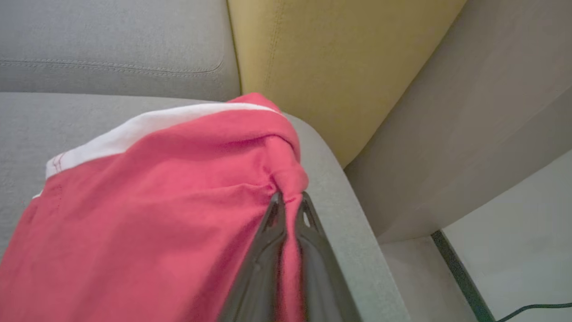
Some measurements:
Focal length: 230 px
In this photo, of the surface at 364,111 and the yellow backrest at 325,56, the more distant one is the surface at 364,111.
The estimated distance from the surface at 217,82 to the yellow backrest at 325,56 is 19.6 centimeters.
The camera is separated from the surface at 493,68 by 33.2 centimeters.
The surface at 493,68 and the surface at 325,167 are 30.1 centimeters apart.
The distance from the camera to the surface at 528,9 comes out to 28.8 centimeters.
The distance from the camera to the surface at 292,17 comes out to 32.5 centimeters.
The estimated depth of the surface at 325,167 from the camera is 27.6 centimeters.
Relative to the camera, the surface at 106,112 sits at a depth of 24.1 centimeters.
